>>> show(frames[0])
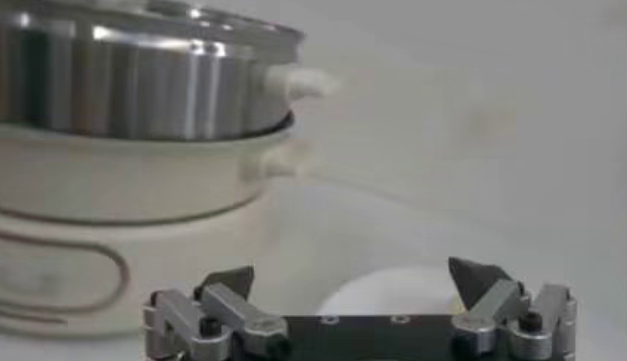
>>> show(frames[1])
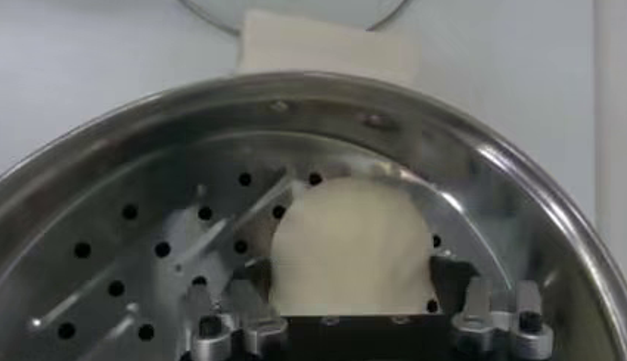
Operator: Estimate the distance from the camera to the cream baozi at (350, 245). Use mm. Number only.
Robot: 238
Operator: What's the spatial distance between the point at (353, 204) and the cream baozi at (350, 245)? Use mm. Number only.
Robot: 21
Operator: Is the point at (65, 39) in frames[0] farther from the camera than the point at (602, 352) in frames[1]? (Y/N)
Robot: Y
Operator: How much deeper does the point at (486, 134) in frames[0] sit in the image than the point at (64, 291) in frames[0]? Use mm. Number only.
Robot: 352
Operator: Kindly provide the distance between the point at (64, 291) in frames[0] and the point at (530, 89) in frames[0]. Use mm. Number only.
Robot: 570
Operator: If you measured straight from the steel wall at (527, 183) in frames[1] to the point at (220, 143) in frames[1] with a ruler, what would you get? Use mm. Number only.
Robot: 139
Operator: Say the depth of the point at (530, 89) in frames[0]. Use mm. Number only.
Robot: 619
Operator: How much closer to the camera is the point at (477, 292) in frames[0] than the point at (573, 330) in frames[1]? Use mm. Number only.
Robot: 35
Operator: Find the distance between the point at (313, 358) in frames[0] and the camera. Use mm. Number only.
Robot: 146
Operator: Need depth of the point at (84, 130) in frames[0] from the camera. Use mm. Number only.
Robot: 260
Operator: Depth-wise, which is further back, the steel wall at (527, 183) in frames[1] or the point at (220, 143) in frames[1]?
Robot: point at (220, 143) in frames[1]
